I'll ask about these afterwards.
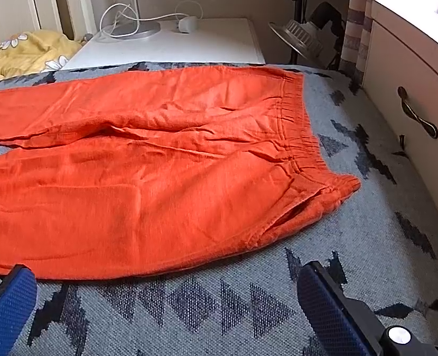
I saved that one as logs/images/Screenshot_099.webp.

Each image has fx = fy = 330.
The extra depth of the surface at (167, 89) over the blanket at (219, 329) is 29.1 centimeters.
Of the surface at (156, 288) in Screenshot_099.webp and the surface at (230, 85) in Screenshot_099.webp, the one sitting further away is the surface at (230, 85) in Screenshot_099.webp.
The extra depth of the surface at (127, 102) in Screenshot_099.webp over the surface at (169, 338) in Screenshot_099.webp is 27.2 centimeters.
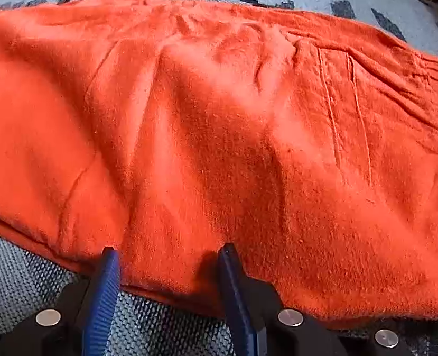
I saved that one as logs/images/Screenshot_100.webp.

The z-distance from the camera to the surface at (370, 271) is 10.9 centimeters.
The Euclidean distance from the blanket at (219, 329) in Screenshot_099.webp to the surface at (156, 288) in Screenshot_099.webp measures 7.0 centimeters.
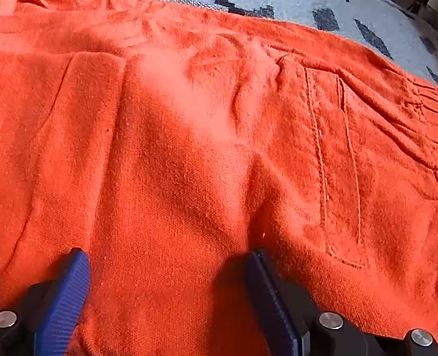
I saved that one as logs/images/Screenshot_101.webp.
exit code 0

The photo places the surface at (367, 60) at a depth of 20.7 centimeters.
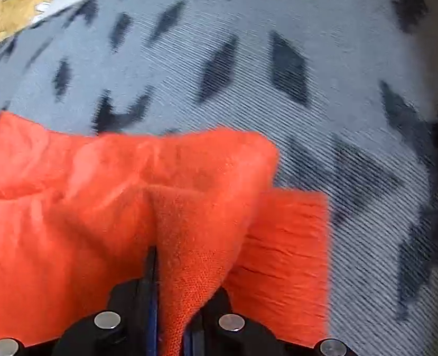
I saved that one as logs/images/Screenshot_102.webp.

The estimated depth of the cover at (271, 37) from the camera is 23.6 centimeters.
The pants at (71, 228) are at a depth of 17.0 centimeters.
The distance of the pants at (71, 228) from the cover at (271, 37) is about 19.8 centimeters.
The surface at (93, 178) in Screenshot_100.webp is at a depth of 15.0 centimeters.
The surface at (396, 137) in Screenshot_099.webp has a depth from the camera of 48.2 centimeters.
